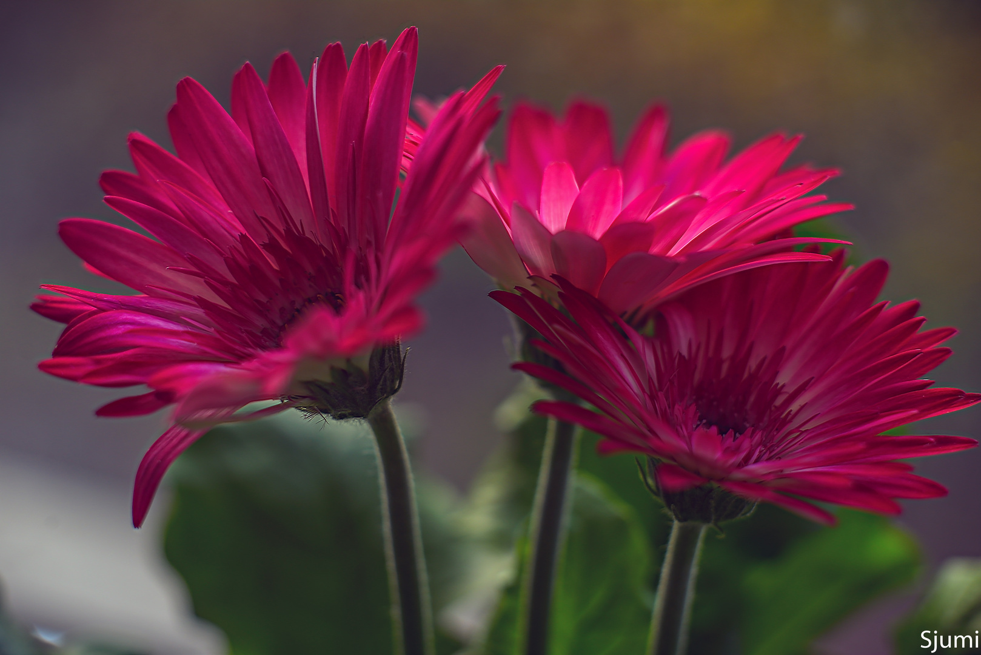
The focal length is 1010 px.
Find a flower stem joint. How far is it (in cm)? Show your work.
Position in the image: (696, 500)
Opposite edges: (644, 482), (747, 515)
Apparent size = √((747 - 644)² + (515 - 482)²) = 108 px
True size ≈ 2.0 cm
Depth = focal length × true size / apparent size = 1010 × 2.0 / 108 = 18.7 cm
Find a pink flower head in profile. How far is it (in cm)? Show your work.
Position in the image: (269, 244)
Opposite edges: (100, 409), (496, 71)
Apparent size = √((496 - 100)² + (409 - 71)²) = 521 px
True size ≈ 10.0 cm
Depth = focal length × true size / apparent size = 1010 × 10.0 / 521 = 19.4 cm
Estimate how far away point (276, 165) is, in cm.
20.1
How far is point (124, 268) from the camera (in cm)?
19.4
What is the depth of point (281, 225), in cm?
20.8
